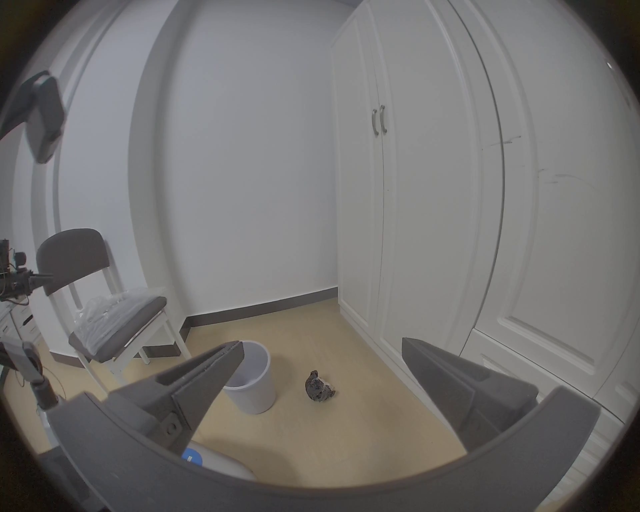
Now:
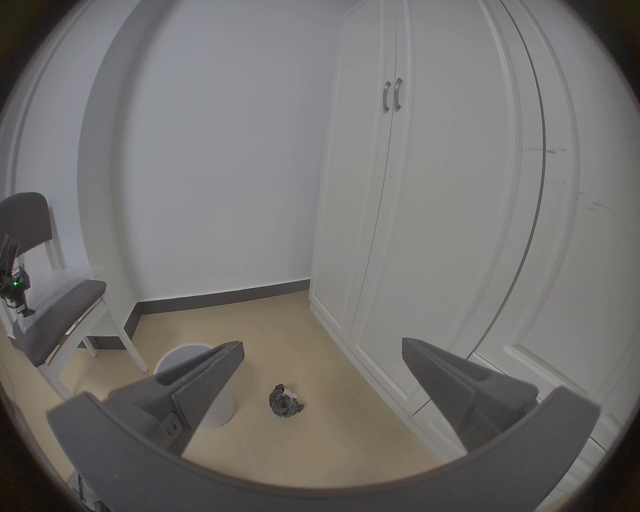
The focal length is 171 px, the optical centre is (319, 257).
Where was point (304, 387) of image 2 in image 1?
[336, 378]
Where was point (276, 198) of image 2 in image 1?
[300, 218]
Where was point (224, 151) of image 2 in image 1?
[252, 185]
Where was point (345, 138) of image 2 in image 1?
[349, 161]
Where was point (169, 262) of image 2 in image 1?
[215, 280]
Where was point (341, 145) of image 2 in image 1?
[347, 167]
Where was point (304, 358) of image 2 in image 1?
[336, 354]
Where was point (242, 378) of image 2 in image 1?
[282, 372]
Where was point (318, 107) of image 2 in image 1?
[325, 134]
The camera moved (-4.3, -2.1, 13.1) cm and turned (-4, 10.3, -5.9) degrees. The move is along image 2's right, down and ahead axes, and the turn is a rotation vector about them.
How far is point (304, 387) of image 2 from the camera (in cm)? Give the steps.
In image 1: (336, 378)
Lens distortion: too large to triangulate
Depth ≈ 58.8 cm
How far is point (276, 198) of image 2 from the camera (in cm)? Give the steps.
In image 1: (300, 218)
Lens distortion: small
Without the rotation = (300, 218) rotated by (4, -10.3, 5.9) degrees = (272, 200)
Parallax in x = 272 - 276 = -4 px, too small to triangulate
Depth ≈ 91.8 cm
